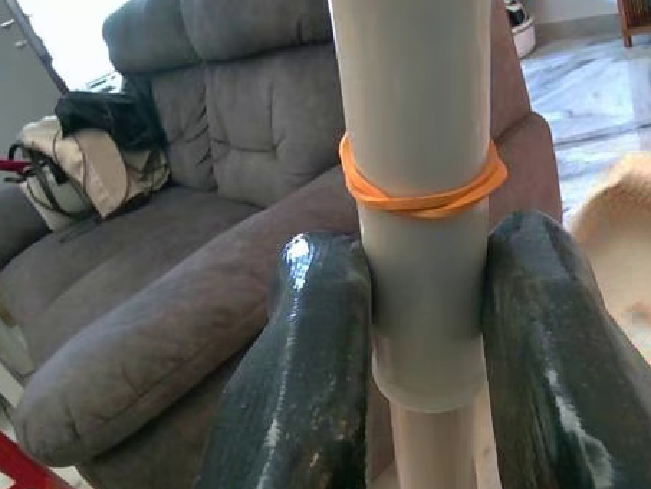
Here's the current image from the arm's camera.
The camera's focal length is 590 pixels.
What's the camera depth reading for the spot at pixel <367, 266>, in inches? 3.6 inches
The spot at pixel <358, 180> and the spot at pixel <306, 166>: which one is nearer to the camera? the spot at pixel <358, 180>
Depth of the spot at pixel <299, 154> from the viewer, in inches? 39.6 inches
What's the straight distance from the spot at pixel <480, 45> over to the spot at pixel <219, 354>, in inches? 27.4 inches
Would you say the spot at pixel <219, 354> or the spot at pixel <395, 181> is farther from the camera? the spot at pixel <219, 354>
